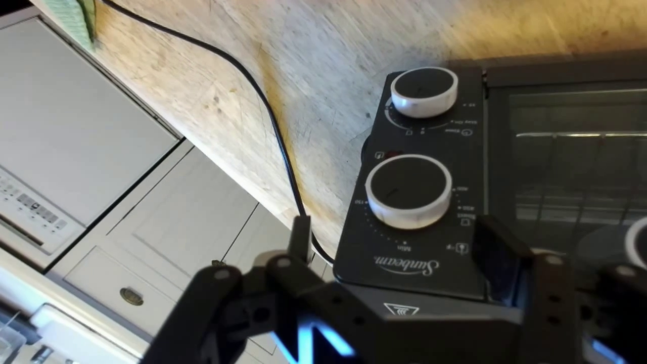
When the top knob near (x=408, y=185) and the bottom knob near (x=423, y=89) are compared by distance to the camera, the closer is the top knob.
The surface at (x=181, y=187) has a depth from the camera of 143.0 cm.
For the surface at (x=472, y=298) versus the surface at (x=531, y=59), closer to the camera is the surface at (x=472, y=298).
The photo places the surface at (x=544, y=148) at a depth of 21.6 cm.
